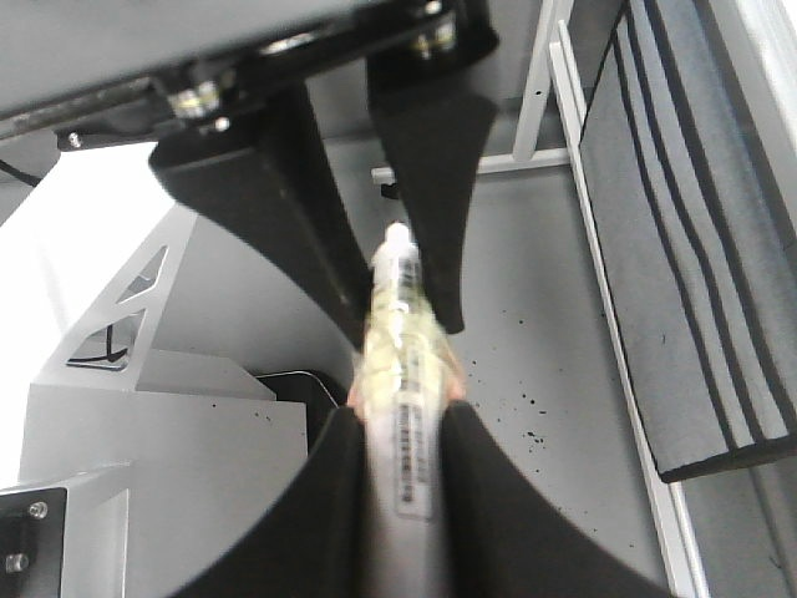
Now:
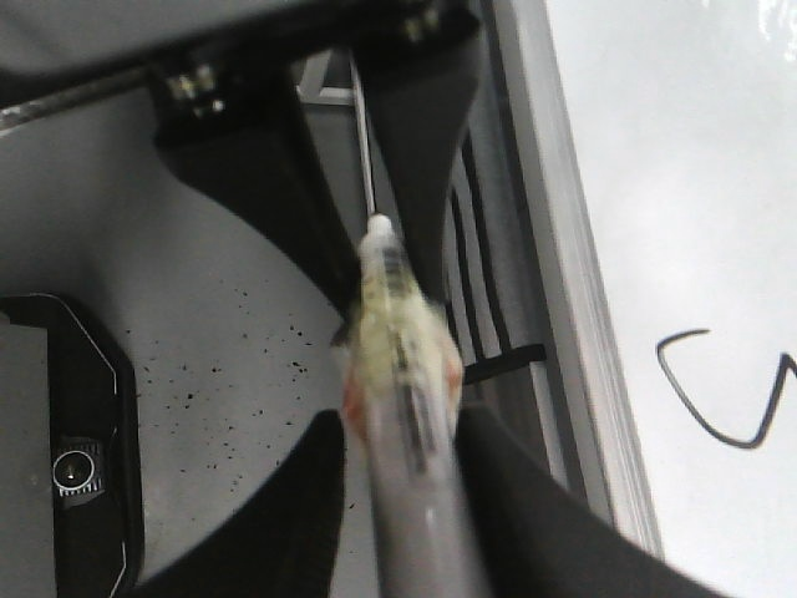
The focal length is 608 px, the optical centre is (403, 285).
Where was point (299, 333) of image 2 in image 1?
[532, 401]
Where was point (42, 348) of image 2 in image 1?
[302, 419]
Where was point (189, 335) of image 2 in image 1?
hidden
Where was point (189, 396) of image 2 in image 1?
hidden
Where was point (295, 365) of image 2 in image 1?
[531, 435]
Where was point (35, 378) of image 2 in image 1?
[298, 449]
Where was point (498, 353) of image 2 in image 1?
[783, 430]
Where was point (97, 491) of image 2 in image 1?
hidden
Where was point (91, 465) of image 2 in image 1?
hidden
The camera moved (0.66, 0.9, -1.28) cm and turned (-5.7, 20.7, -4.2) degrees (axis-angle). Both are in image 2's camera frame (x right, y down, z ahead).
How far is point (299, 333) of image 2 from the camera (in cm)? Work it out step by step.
Same point in image 1: (532, 401)
Lens distortion: small
Corrected for the turn = (532, 401) rotated by (5.7, -20.7, 4.2) degrees = (303, 339)
Shift in y = 339 - 333 = 6 px, too small to triangulate
Depth by eye ≈ 110.3 cm
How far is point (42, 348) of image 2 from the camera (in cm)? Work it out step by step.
Same point in image 1: (302, 419)
Lens distortion: small
Corrected for the turn = (302, 419) rotated by (5.7, -20.7, 4.2) degrees = (45, 353)
Shift in y = 353 - 348 = 5 px, too small to triangulate
Depth by eye ≈ 80.6 cm
